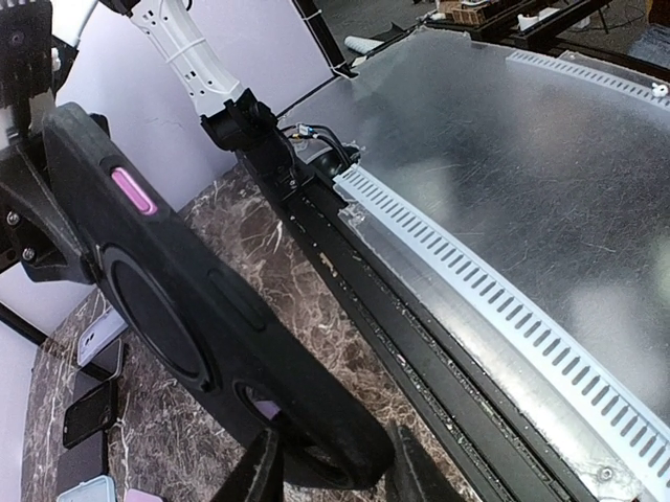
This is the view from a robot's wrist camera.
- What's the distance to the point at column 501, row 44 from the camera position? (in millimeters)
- Depth: 525 millimeters.
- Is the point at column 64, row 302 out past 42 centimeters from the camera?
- Yes.
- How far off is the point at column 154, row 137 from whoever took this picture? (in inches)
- Approximately 25.4 inches.
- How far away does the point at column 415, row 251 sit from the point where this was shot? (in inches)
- That's 13.6 inches.
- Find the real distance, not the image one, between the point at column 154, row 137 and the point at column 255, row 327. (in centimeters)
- I'd say 70.3 centimeters.
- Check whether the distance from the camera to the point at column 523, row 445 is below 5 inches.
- No.
